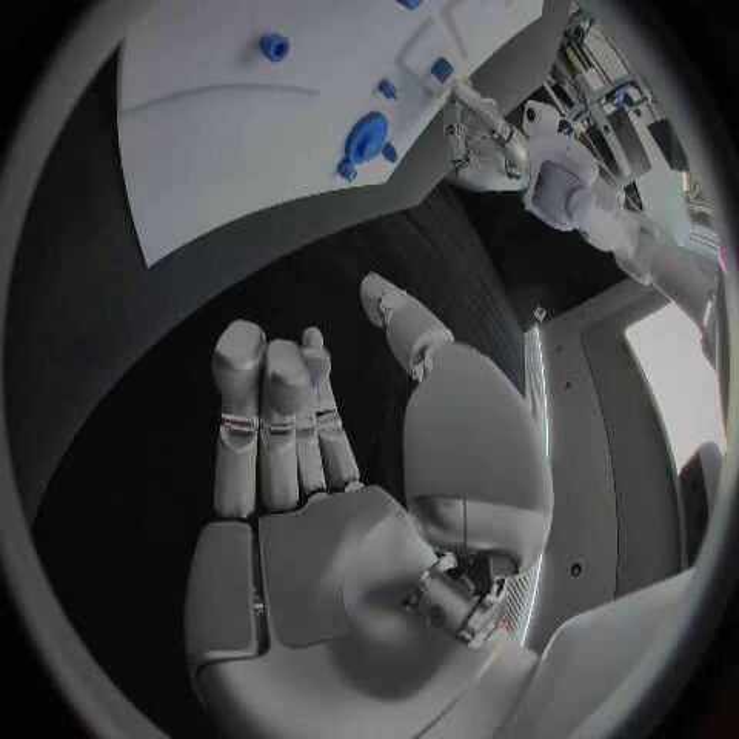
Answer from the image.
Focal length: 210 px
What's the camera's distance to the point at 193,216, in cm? Depth: 11.9 centimetres.
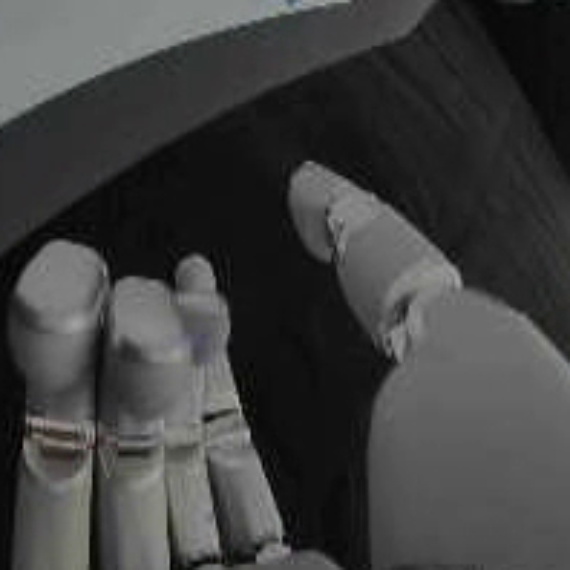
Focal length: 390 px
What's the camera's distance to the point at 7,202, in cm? Depth: 21.4 centimetres.
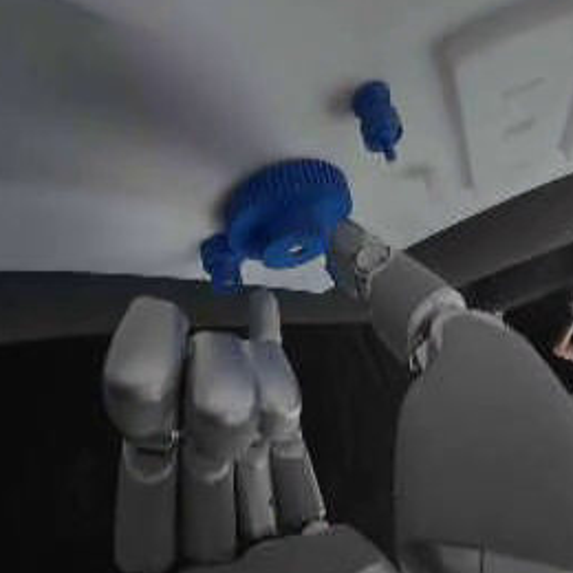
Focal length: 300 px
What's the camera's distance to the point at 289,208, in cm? Depth: 12.4 centimetres.
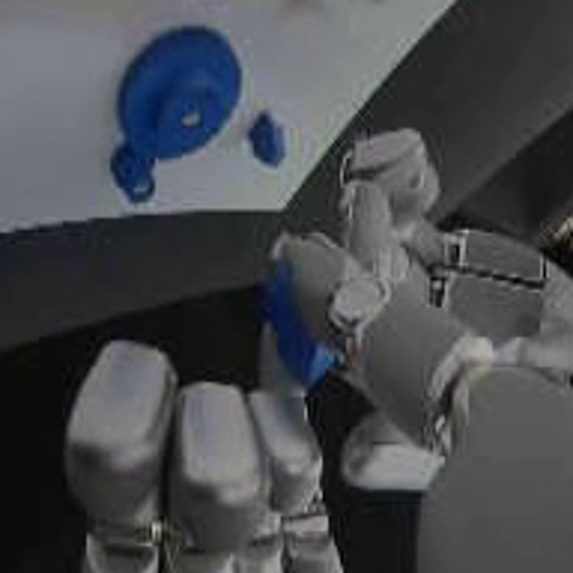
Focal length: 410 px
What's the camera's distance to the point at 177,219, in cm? Depth: 30.8 centimetres.
